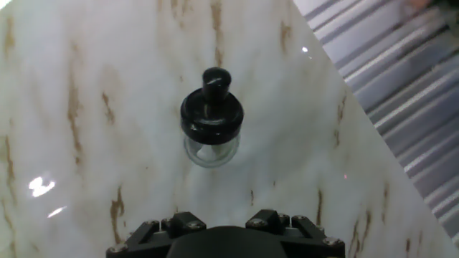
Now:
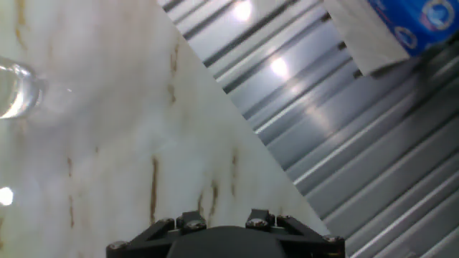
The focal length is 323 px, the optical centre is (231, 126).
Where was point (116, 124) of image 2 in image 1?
[291, 162]
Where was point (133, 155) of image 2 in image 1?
[304, 188]
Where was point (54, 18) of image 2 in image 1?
[245, 74]
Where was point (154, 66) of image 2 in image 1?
[324, 114]
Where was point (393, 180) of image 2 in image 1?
out of view
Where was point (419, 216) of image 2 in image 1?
out of view
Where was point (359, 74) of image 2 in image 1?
out of view
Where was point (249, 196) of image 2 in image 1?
[395, 223]
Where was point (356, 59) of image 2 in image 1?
out of view
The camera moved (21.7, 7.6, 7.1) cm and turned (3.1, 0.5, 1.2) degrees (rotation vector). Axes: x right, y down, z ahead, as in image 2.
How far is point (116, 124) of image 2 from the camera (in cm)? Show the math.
Match in image 1: (291, 162)
Lens distortion: small
Corrected for the turn = (291, 162) rotated by (-3.1, -0.5, -1.2) degrees = (289, 178)
Parallax in x = 289 − 116 = 173 px
Pixels from centre = 289 − 231 = 58 px
Depth = (focal length × move right − pixels from centre × move ahead) ÷ parallax = (323 × 21.7 − 58 × 7.1) ÷ 173 = (7009.1 − 411.8) ÷ 173 = 6597.3 ÷ 173 = 38.1 cm
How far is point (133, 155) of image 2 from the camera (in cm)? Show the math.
Match in image 1: (304, 188)
Lens distortion: small
Corrected for the turn = (304, 188) rotated by (-3.1, -0.5, -1.2) degrees = (303, 205)
Parallax in x = 303 − 133 = 170 px
Pixels from centre = 303 − 231 = 72 px
Depth = (focal length × move right − pixels from centre × move ahead) ÷ parallax = (323 × 21.7 − 72 × 7.1) ÷ 170 = (7009.1 − 511.2) ÷ 170 = 6497.9 ÷ 170 = 38.2 cm
